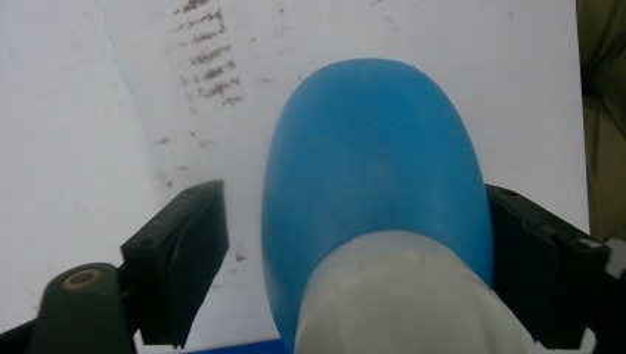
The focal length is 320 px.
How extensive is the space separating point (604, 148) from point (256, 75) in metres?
0.382

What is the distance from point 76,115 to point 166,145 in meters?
0.067

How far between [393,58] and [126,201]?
0.218 metres

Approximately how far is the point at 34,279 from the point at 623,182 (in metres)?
0.565

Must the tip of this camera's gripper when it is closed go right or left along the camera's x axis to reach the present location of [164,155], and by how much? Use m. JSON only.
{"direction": "left", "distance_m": 0.117}

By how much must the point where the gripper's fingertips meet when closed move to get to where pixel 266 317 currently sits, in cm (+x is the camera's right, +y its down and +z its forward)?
(-4.7, 10.6, 14.1)

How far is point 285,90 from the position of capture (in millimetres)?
218

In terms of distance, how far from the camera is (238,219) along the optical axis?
23.8cm

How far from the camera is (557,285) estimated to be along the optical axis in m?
0.067

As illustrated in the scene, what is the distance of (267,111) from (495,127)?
0.157 meters

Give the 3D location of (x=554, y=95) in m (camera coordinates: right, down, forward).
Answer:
(0.163, -0.055, 0.213)

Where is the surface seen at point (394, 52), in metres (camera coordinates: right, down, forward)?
(0.055, -0.082, 0.210)

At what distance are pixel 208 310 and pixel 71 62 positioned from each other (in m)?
0.207

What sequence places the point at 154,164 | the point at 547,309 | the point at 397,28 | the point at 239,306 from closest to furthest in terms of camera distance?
the point at 547,309 → the point at 397,28 → the point at 154,164 → the point at 239,306

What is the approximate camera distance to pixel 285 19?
0.683ft

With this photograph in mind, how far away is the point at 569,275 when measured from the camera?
0.217 ft

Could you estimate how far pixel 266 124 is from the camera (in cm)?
22.3

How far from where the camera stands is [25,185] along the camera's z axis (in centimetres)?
23.8

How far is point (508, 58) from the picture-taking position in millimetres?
209

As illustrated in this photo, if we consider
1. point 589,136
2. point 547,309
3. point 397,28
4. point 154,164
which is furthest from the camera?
point 589,136

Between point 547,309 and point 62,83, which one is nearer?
point 547,309

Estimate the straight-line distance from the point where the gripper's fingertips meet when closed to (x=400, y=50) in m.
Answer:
0.141

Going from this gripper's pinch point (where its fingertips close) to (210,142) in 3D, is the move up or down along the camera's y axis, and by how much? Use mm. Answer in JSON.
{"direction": "up", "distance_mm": 31}

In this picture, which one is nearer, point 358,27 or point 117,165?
point 358,27

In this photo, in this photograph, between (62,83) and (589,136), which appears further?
(589,136)

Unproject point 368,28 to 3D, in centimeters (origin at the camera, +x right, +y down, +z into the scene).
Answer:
(3.7, -9.6, 20.8)

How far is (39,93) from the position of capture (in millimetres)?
224
